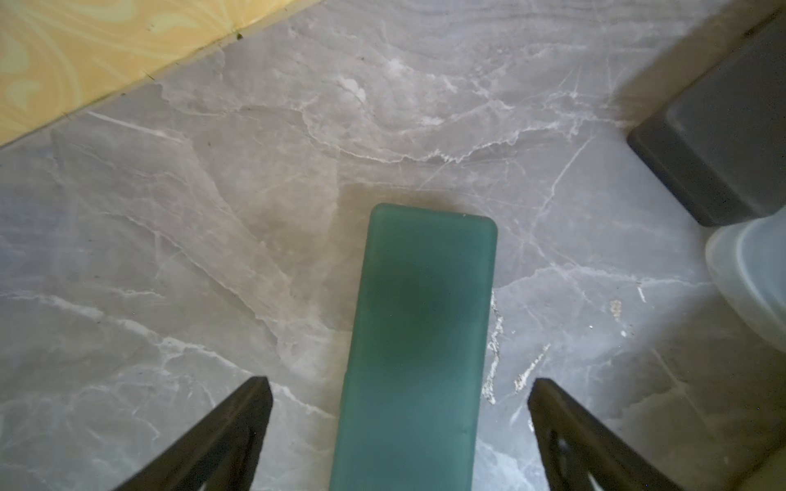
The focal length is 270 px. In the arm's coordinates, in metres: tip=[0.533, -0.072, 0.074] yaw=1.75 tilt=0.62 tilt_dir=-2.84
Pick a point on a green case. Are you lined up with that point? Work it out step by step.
Green case: pixel (421, 340)
Going straight down, the gripper lands at: (402, 357)
Gap right in the image: about 0.010 m
Gap up in the image: about 0.008 m
Image right, in the arm's axes = (cos(yaw), sin(yaw)) = (cos(1.75), sin(1.75)) = (-0.178, 0.984)
Image up, in the arm's axes = (-sin(yaw), cos(yaw)) = (-0.984, -0.178)
Move = gap right * image right + gap up * image up = 0.010 * (-0.178, 0.984) + 0.008 * (-0.984, -0.178) = (-0.010, 0.008) m
Goal = tip + move = (0.533, -0.072) + (-0.010, 0.008) = (0.523, -0.064) m
Distance to move = sqrt((-0.010)^2 + 0.008^2) = 0.013 m
Lined up (within 0.02 m)? 0.013 < 0.02, so yes
